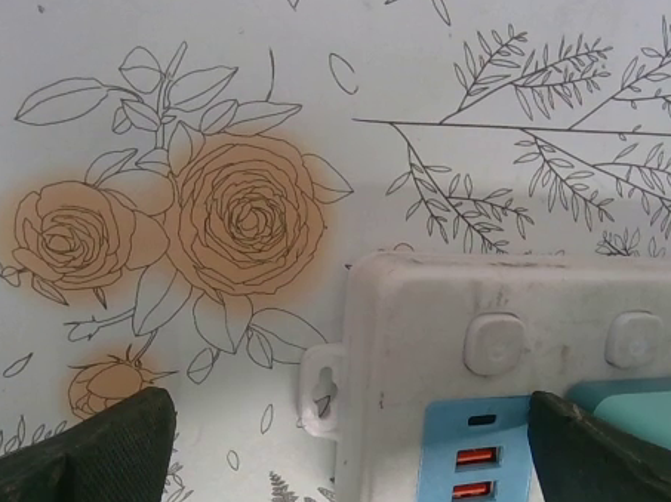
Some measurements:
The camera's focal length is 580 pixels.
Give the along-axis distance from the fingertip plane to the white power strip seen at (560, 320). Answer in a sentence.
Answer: The fingertips would draw even with the white power strip seen at (560, 320) after a forward move of 1.5 centimeters.
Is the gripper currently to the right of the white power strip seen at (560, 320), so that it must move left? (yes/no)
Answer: No.
